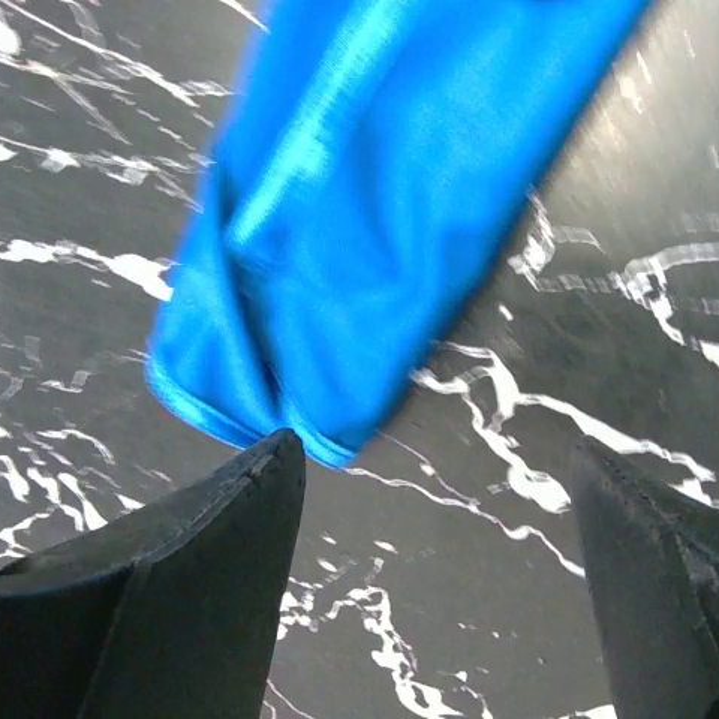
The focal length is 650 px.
Input: How big is the gap between the gripper tips and the cloth @ x=402, y=116? Tell me briefly.
Output: It measures 8.9 centimeters.
